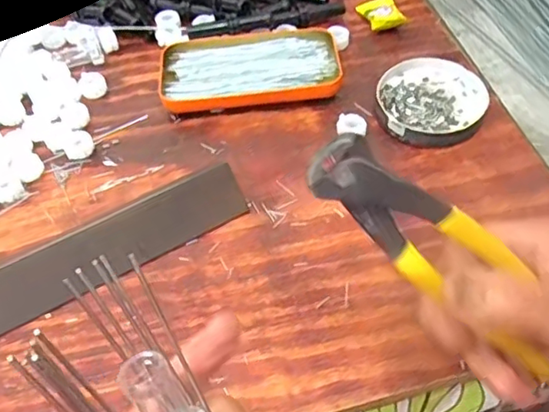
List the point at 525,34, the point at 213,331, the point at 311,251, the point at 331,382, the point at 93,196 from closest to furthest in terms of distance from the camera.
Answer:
the point at 213,331
the point at 331,382
the point at 311,251
the point at 93,196
the point at 525,34

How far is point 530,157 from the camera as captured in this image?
0.423 metres

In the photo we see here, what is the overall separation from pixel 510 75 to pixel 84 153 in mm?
348

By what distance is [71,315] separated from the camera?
0.373 m

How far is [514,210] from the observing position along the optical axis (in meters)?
0.395

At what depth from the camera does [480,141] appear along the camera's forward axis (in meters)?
0.436

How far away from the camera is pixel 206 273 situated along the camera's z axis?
0.384 m

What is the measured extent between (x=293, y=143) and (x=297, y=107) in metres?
0.043

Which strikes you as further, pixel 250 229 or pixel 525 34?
pixel 525 34

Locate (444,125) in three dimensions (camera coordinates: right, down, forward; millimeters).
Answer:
(126, -60, 439)

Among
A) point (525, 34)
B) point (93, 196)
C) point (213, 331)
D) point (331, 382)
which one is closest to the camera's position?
point (213, 331)

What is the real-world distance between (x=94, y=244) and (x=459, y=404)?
0.248 meters

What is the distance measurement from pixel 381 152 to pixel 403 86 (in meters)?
0.064

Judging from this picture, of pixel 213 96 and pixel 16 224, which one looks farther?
pixel 213 96

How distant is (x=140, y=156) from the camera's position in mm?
448

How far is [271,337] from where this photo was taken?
0.354m

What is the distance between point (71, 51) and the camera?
530 mm

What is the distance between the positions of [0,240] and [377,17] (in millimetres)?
351

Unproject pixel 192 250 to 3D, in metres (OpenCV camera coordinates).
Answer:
(-0.055, 0.030, 0.394)

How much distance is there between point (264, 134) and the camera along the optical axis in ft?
1.486

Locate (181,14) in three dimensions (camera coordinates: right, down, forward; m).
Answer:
(-0.085, -0.175, 0.535)

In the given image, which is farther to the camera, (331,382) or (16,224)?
(16,224)
